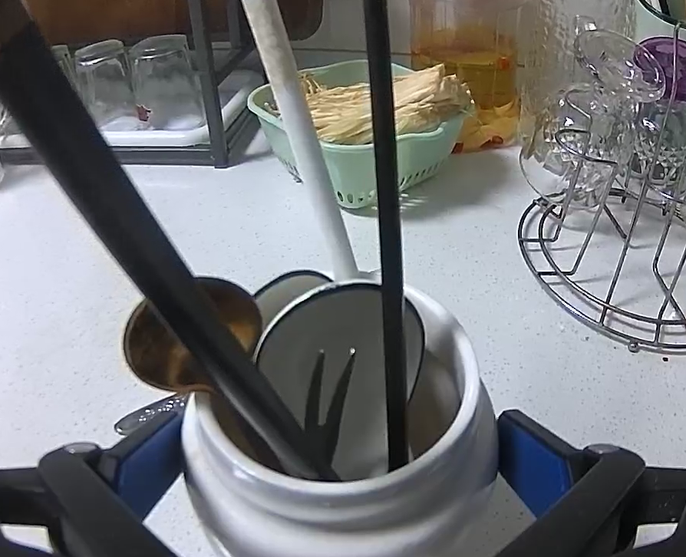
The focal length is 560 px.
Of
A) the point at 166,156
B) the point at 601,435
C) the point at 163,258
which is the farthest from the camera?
the point at 166,156

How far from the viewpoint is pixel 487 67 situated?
414mm

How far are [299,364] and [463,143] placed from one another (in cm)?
36.5

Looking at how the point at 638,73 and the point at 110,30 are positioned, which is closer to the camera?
the point at 638,73

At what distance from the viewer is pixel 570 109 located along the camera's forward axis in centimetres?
32.4

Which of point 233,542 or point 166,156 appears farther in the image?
point 166,156

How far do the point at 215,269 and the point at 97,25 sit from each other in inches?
12.20

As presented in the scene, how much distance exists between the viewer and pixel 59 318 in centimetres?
32.1

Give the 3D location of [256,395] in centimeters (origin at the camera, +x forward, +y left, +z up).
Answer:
(8.7, 1.4, -1.8)

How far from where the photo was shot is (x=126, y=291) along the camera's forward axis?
1.111ft

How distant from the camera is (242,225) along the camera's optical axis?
0.39m

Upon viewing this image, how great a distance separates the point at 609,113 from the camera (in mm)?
306

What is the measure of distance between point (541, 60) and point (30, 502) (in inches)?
17.71

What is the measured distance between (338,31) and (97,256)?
12.64 inches

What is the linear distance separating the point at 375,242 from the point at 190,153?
0.614 feet

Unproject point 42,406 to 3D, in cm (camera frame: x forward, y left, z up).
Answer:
(27.0, 16.1, -6.9)

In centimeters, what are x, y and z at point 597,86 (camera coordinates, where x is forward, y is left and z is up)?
(29.9, -15.1, 11.4)

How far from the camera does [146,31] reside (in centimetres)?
46.9

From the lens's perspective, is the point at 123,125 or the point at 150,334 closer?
the point at 150,334

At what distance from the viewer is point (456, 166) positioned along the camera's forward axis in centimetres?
44.0

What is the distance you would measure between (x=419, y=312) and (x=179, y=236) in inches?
11.24

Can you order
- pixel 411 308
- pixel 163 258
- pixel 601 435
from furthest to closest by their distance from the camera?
pixel 601 435
pixel 411 308
pixel 163 258

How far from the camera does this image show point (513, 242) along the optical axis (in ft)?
1.19
